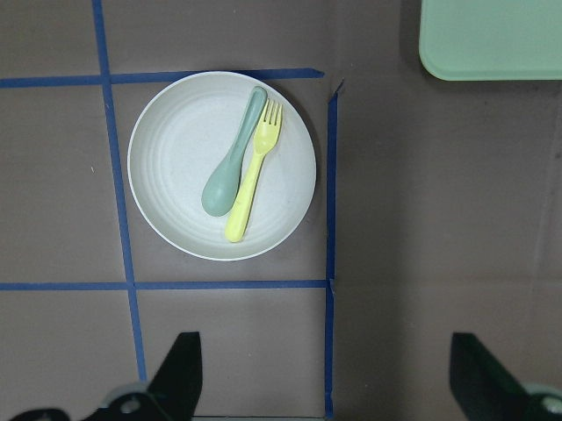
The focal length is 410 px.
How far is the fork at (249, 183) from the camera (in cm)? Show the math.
Actual span: about 16.2 cm
Edges: (230, 241), (277, 103)
Apparent span = sqrt((277 - 230)^2 + (241 - 103)^2) = 146 px
Distance from the camera = focal length * actual span / apparent span = 410 * 16.2 / 146 = 45.5 cm
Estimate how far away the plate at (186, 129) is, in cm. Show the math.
Actual span: about 20.7 cm
Edges: (221, 72), (221, 260)
Apparent span = 260 - 72 = 188 px
Distance from the camera = focal length * actual span / apparent span = 410 * 20.7 / 188 = 45.1 cm
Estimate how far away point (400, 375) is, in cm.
52.6
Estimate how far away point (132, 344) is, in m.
0.523
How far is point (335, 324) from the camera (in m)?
0.508
